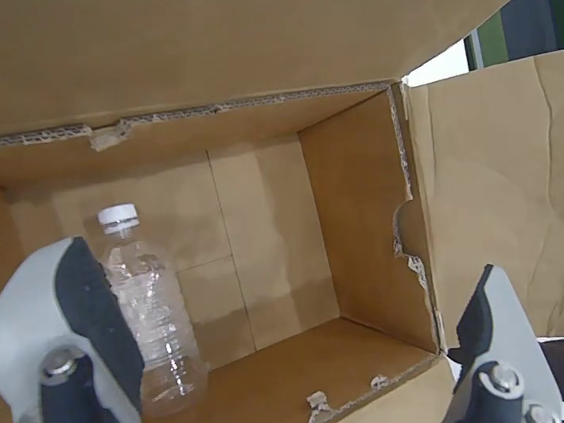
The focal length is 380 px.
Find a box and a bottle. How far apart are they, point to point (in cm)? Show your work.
Box: at (305, 210), depth ~ 43.8 cm
Bottle: at (148, 310), depth ~ 32.6 cm
Gap across the image ~ 17.0 cm
Depth gap = 43.8 - 32.6 = 11.2 cm
Straight-line distance = sqrt(gap across the image**2 + depth gap**2) = sqrt(17.0**2 + 11.2**2) = 20.4 cm
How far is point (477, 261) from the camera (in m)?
0.318
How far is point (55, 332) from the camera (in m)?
0.085
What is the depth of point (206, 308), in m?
0.392
